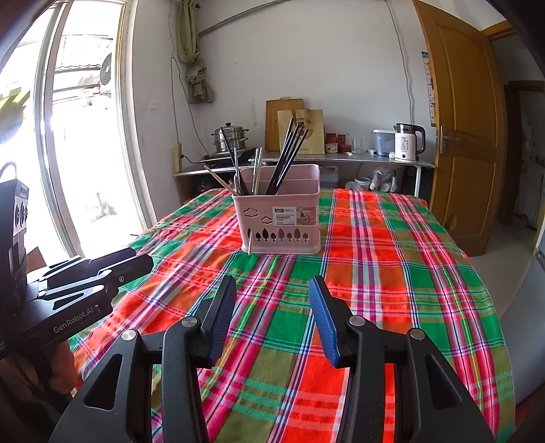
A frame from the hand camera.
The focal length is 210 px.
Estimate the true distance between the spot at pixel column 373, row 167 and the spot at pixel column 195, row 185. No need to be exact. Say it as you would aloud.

one thousand four hundred forty-eight millimetres

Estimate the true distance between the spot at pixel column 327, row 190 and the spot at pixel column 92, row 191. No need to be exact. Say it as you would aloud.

four thousand twenty-four millimetres

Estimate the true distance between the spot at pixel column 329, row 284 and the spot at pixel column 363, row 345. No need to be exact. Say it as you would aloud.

two hundred thirty-seven millimetres

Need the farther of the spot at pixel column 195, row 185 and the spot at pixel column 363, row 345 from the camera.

the spot at pixel column 195, row 185

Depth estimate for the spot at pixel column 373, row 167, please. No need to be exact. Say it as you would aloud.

one thousand four hundred forty-nine millimetres

